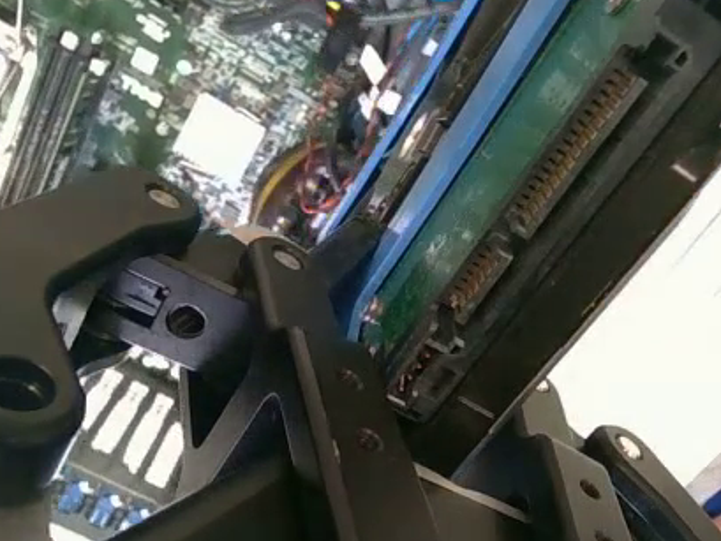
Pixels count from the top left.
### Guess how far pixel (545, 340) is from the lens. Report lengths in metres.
Depth: 0.107 m.

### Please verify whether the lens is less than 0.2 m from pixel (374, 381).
Yep.

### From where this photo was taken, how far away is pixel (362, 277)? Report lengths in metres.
I'd say 0.141 m.

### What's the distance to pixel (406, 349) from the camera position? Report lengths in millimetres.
Pixel (406, 349) sits about 115 mm away.

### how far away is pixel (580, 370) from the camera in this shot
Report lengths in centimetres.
I'd estimate 54.7 cm.

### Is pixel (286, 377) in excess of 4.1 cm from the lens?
Yep.

